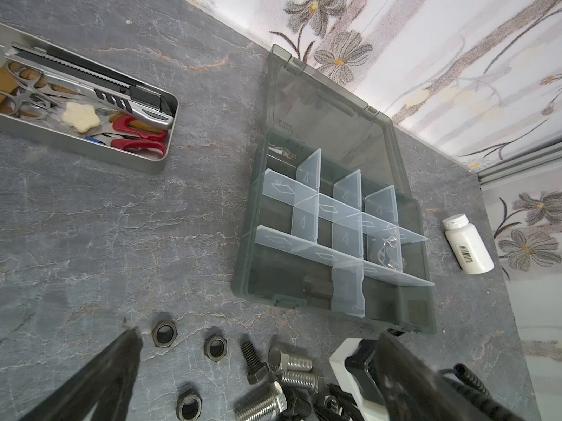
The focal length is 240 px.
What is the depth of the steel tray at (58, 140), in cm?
23.0
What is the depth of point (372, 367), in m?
0.173
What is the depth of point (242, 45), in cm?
39.1
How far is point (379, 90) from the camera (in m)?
0.516
